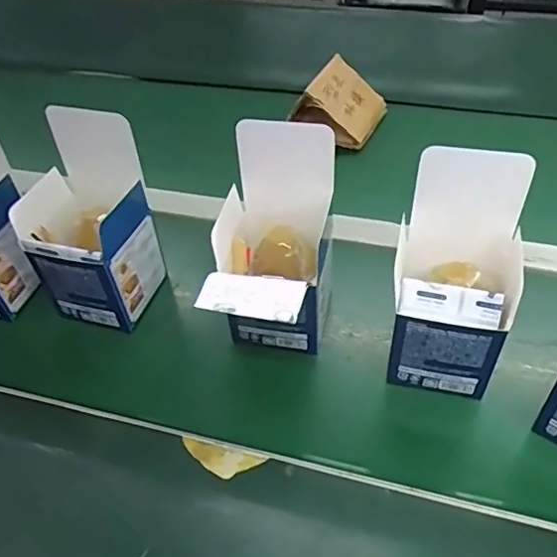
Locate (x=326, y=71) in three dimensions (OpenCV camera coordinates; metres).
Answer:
(0.063, -0.272, 0.731)

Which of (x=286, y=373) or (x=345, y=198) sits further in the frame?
(x=345, y=198)

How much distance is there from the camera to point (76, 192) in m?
0.512

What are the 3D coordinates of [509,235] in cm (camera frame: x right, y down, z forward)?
(18.2, -3.4, 43.6)

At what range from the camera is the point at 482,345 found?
0.416 metres

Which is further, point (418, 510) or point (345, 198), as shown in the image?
point (345, 198)

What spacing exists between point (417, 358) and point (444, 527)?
0.124m

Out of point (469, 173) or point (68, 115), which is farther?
point (68, 115)

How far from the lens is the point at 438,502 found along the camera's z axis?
0.401 metres

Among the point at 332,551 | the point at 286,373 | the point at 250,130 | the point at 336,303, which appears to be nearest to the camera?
the point at 332,551

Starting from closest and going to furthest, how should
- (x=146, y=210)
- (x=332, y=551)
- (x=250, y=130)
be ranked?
(x=332, y=551) < (x=250, y=130) < (x=146, y=210)

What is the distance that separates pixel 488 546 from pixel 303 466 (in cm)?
13.8

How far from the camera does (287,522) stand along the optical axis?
401mm

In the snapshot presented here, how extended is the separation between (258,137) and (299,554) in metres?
0.312

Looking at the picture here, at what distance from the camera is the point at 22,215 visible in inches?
18.77

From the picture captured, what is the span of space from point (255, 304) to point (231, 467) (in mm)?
131

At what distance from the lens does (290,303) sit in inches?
15.82

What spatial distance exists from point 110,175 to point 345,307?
1.114 ft

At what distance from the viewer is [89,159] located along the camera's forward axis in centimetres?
50.5

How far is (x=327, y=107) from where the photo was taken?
69.8 cm

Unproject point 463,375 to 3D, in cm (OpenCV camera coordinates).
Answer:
(14.9, 7.8, 44.6)

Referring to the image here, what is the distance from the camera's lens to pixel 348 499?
40.7 cm

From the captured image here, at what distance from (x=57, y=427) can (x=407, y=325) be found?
29.7 centimetres
